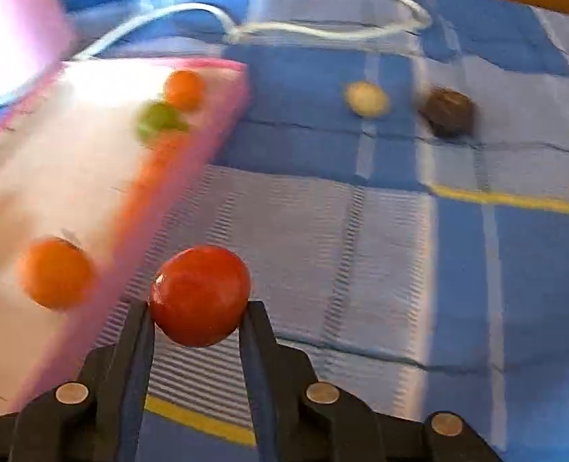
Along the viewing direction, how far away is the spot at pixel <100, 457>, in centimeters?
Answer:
About 6.2 cm.
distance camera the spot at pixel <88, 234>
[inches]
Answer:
About 9.2 in from the camera.
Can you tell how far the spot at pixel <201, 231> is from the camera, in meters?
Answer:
I'd estimate 0.231 m.
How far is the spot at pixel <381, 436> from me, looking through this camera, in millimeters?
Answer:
Depth: 73 mm.
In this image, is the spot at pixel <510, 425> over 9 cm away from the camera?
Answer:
Yep.
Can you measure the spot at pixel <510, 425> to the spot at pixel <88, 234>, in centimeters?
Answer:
My estimate is 24.7 cm.
